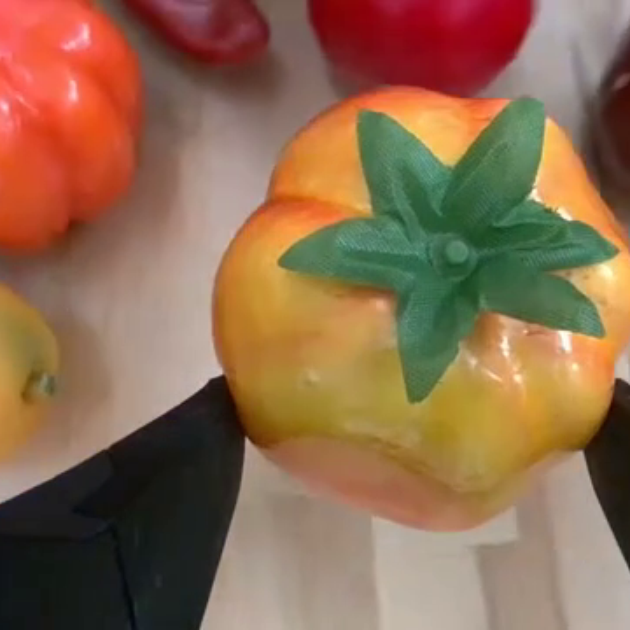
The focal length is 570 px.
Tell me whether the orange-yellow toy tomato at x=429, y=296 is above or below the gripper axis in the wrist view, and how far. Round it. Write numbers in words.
Up: three centimetres

